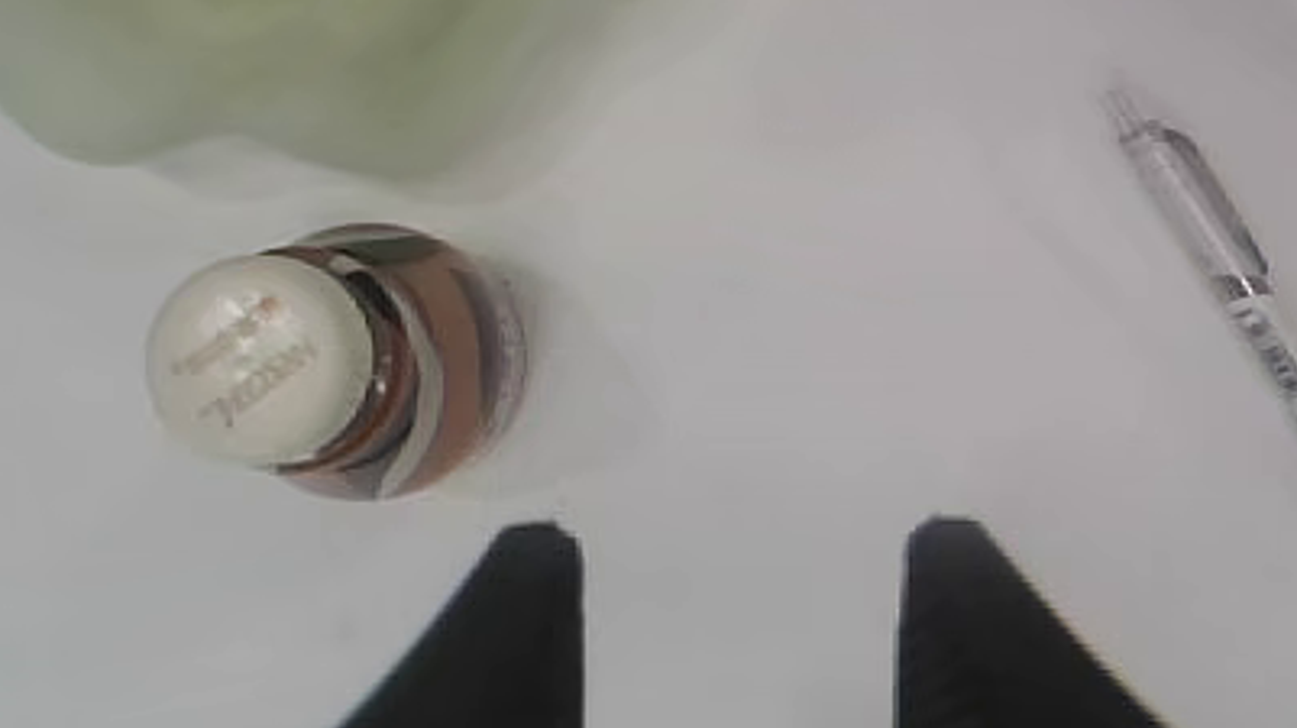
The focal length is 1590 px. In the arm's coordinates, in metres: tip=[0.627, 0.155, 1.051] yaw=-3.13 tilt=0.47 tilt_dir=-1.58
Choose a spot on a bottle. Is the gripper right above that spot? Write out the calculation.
Bottle: pixel (344, 360)
Going straight down, the gripper lands at: (705, 455)
Error right in the picture ~ -0.057 m
Error up in the picture ~ 0.022 m
Picture right, in the arm's axes = (cos(yaw), sin(yaw)) = (cos(-3.13), sin(-3.13)) = (-1.000, -0.012)
Picture up, in the arm's axes = (-sin(yaw), cos(yaw)) = (0.012, -1.000)
Move = error right * picture right + error up * picture up = -0.057 * (-1.000, -0.012) + 0.022 * (0.012, -1.000) = (0.057, -0.021) m
New position = tip + move = (0.627, 0.155) + (0.057, -0.021) = (0.684, 0.134) m
Length of the move = sqrt(0.057**2 + (-0.021)**2) = 0.061 m
Lined up (within 0.02 m)? 0.061 >= 0.02, so no
